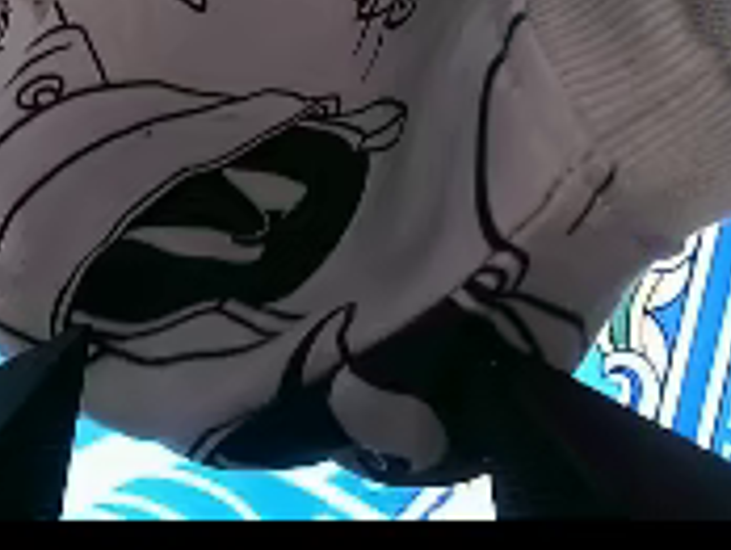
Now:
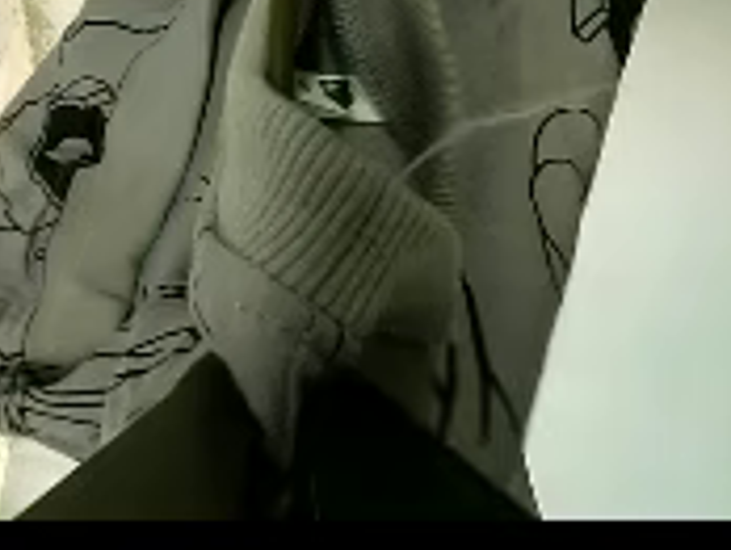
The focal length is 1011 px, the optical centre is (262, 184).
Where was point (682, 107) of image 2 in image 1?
out of view
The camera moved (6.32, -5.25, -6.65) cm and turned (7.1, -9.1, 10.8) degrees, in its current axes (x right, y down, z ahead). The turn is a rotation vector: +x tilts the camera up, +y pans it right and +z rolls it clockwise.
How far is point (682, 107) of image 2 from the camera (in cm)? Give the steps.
Same point in image 1: out of view, so can't triangulate
Estimated depth ≈ 42.5 cm
